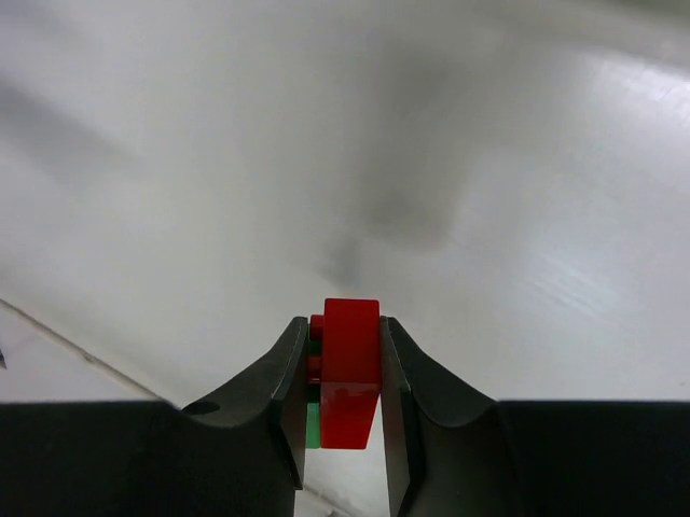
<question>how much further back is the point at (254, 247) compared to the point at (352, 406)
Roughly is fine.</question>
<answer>0.12 m</answer>
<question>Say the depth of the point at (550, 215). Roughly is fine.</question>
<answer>0.19 m</answer>
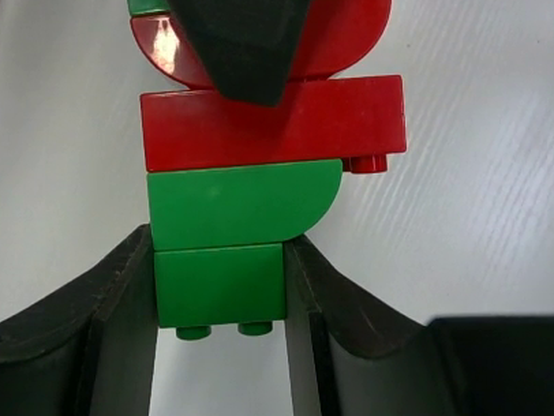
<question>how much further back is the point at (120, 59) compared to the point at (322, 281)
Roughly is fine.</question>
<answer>0.18 m</answer>
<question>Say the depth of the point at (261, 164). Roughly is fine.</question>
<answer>0.13 m</answer>
